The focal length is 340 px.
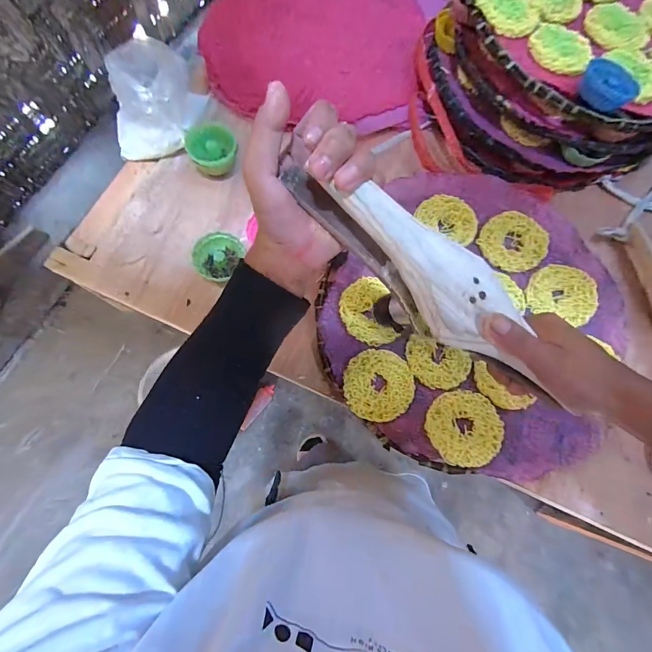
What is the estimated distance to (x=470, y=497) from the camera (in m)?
1.185

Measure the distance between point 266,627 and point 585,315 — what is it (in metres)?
0.442

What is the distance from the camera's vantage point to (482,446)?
1.189ft

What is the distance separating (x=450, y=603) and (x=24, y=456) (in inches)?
31.63

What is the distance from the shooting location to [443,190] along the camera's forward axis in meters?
0.443

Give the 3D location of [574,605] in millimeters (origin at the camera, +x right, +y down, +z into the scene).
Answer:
(825, 927, 1126)

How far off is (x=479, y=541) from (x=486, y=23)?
1354 mm

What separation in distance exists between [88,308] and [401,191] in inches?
24.10

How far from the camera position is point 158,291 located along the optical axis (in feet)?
1.344

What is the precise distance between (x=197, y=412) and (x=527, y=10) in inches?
23.24

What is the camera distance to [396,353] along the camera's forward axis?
392 millimetres

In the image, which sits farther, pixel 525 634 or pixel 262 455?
pixel 262 455

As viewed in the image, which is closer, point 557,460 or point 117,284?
point 557,460

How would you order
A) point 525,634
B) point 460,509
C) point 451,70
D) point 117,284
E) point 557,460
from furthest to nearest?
point 460,509, point 451,70, point 117,284, point 557,460, point 525,634

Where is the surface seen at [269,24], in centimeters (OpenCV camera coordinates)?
(-8.5, -45.4, 51.1)

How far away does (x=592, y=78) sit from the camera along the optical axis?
0.364 meters

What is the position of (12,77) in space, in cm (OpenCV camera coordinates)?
(-44.3, -35.2, 48.1)

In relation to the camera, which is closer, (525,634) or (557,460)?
(525,634)

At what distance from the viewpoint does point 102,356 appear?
2.424ft

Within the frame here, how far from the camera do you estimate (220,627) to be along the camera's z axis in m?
0.190

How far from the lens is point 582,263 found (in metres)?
0.424

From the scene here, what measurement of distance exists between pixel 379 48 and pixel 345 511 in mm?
616

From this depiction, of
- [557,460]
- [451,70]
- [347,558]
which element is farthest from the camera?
[451,70]
